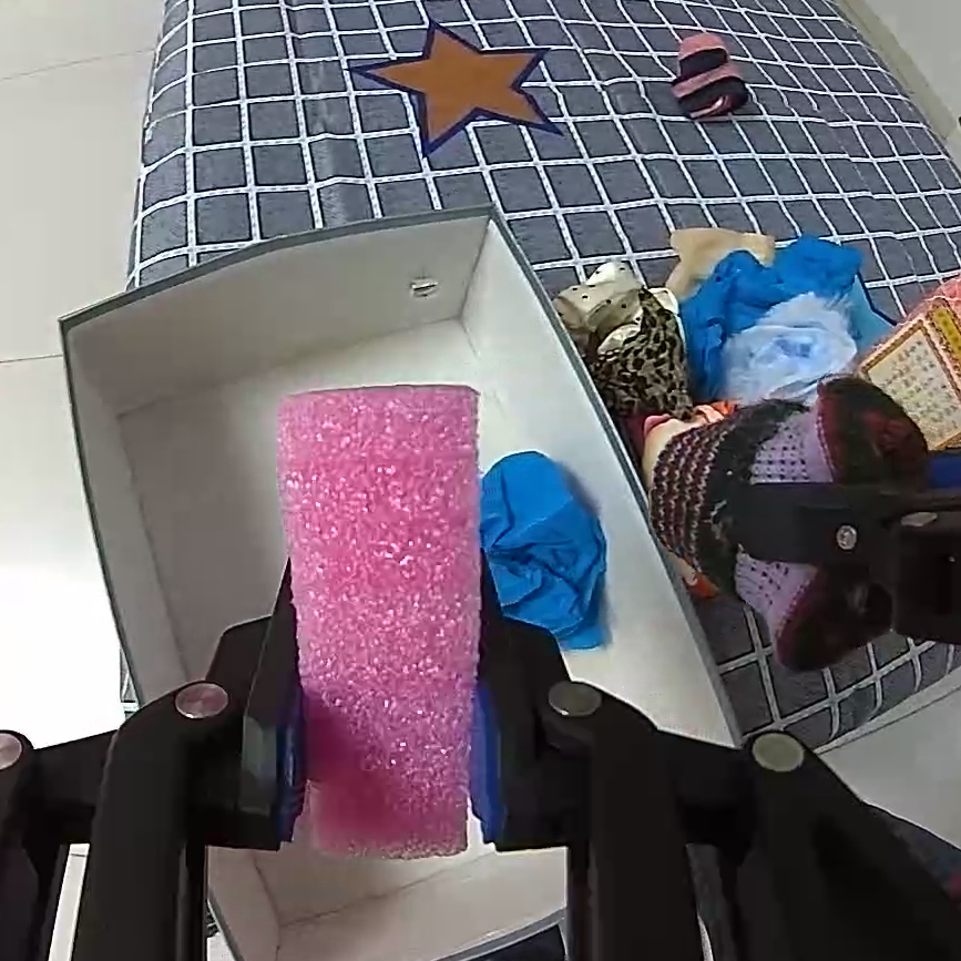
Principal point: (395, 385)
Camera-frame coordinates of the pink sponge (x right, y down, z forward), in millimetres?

-1, 9, 88

